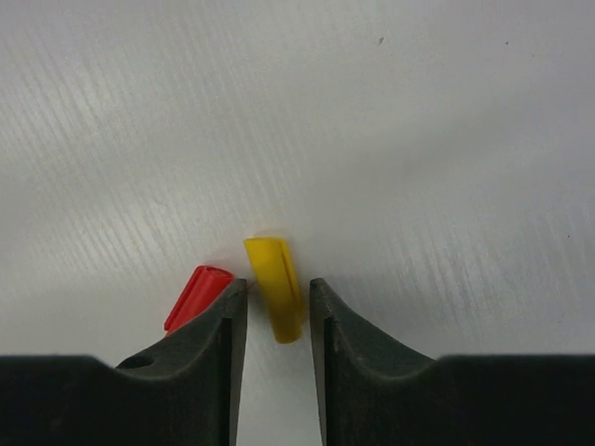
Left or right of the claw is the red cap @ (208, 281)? left
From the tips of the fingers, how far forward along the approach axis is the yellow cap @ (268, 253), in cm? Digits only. 0.7
